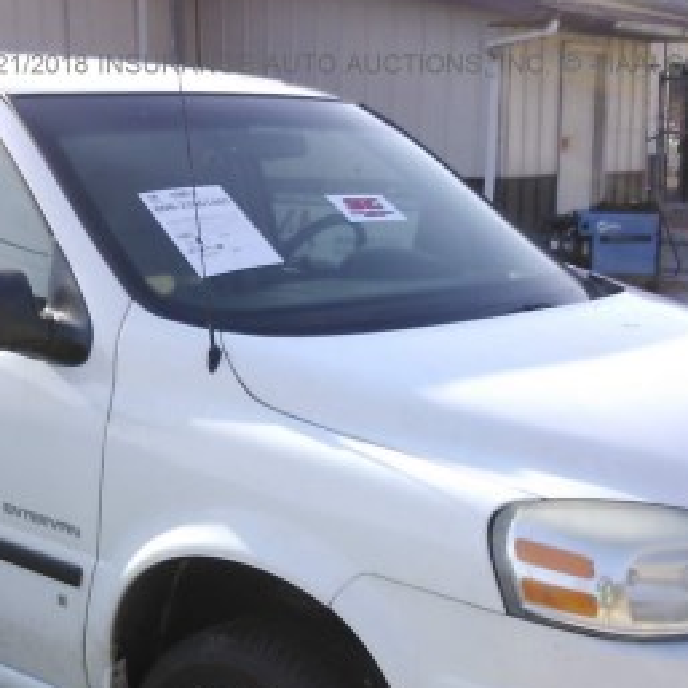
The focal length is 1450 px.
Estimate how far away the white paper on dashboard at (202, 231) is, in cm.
345.3
